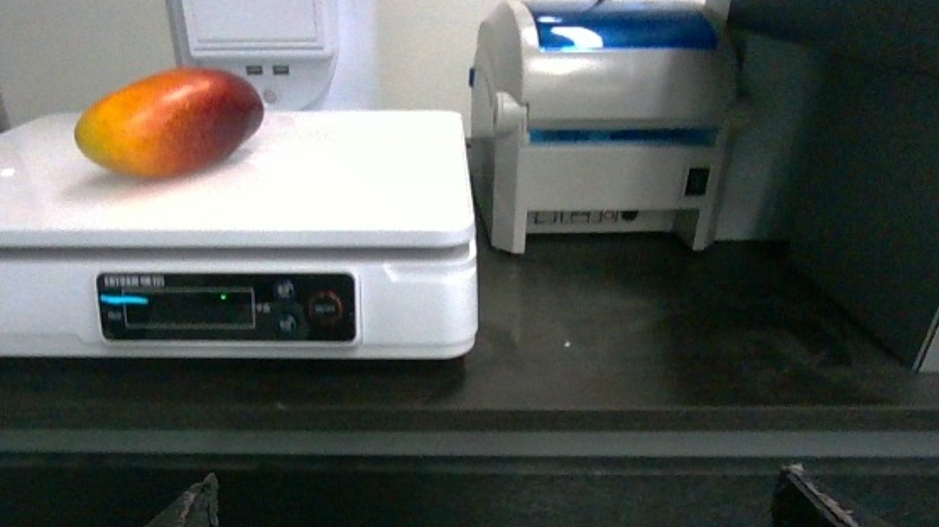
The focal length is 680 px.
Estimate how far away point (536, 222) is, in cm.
53.4
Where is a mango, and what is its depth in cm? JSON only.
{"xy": [171, 120], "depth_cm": 37.9}
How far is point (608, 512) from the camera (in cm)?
38.4
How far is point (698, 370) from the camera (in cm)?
38.2
